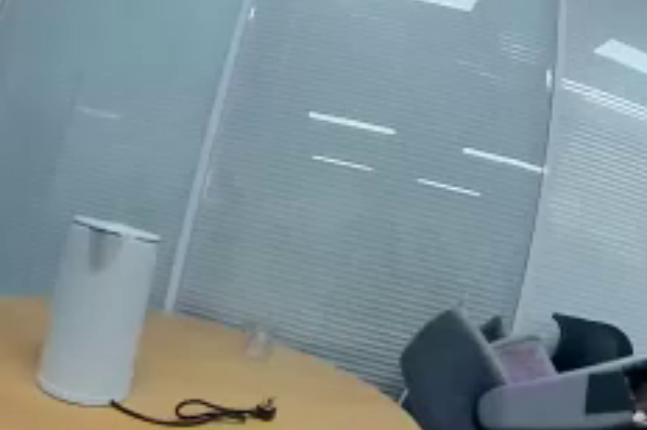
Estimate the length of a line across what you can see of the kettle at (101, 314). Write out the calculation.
Physical size ≈ 14.2 cm
Edge pixels: (48, 302), (144, 324)
Apparent size = √((144 − 48)² + (324 − 302)²) = 98 px
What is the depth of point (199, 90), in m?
1.38
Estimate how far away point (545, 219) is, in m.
1.26
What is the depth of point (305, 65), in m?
1.36
